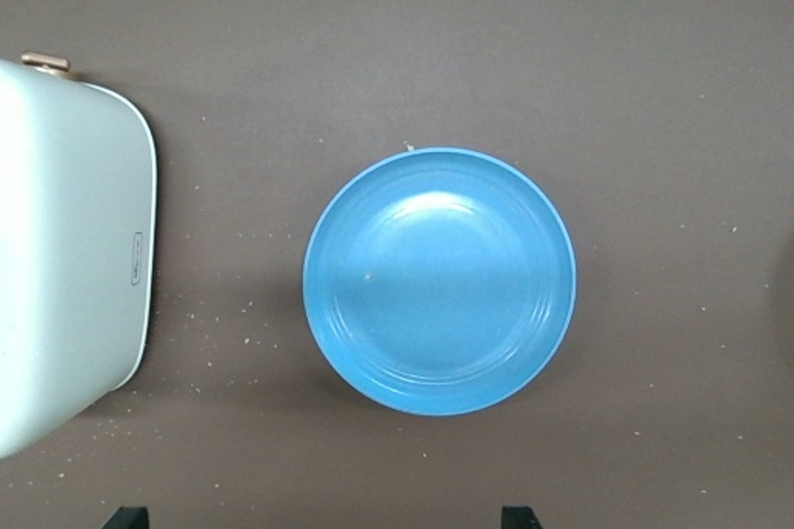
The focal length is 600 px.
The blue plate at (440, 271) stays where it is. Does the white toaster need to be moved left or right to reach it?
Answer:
Right
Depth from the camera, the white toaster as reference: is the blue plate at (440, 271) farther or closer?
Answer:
Farther
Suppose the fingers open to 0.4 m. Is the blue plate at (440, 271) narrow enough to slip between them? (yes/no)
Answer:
Yes
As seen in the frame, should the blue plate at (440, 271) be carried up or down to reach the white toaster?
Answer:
Up
